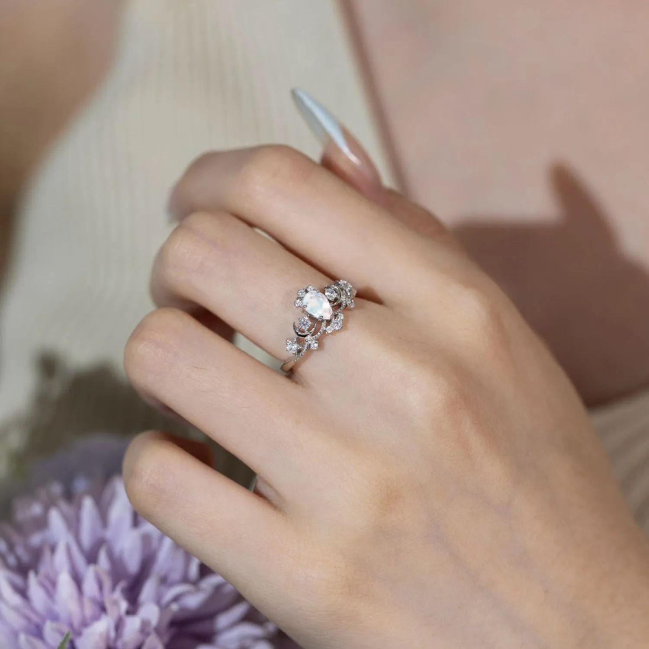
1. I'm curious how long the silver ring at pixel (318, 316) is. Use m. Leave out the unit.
0.019
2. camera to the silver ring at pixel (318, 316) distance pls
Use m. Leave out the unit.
0.165
